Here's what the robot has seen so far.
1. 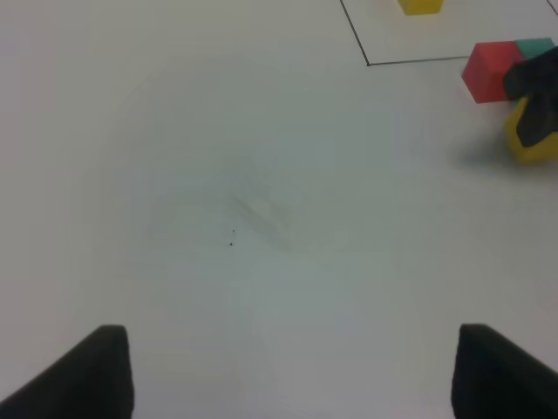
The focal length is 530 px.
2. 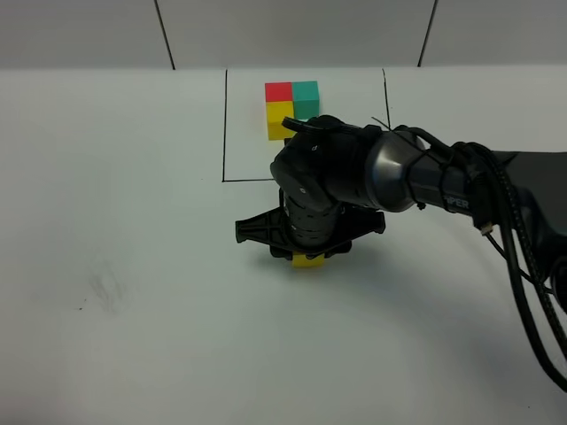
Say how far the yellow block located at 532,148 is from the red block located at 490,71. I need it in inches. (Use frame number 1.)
3.1 inches.
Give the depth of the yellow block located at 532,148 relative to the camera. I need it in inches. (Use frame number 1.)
18.0 inches.
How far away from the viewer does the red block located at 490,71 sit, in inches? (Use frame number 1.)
18.8 inches.
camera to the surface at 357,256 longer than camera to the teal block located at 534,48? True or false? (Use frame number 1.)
False.
